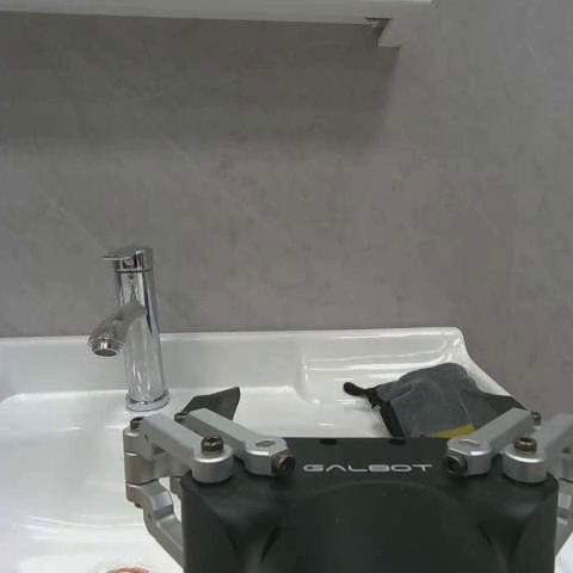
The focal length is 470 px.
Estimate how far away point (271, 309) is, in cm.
62.1
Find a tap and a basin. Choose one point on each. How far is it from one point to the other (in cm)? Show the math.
Tap: pixel (145, 388), depth ≈ 54.1 cm
Basin: pixel (41, 417), depth ≈ 52.9 cm
Difference in the image plane ≈ 12.0 cm
Depth difference = 54.1 - 52.9 = 1.2 cm
Total distance = √(difference in the image plane² + depth difference²) = √(12.0² + 1.2²) = 12.1 cm
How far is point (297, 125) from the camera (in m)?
0.582
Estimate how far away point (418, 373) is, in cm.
50.4
